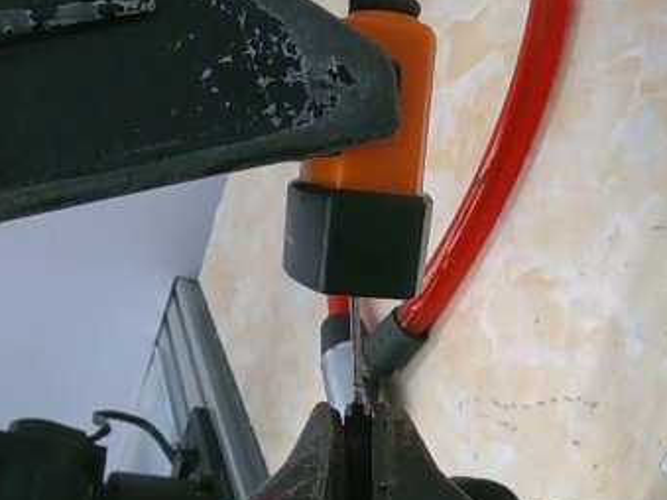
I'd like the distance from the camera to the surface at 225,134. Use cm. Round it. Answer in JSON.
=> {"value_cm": 11}
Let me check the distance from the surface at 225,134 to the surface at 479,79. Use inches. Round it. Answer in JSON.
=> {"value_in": 8}
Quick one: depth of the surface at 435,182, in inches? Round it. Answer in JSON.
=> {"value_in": 13}
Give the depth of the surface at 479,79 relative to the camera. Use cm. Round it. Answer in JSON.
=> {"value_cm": 31}
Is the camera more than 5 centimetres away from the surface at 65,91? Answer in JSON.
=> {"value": true}
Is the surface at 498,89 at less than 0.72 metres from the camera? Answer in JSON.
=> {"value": true}
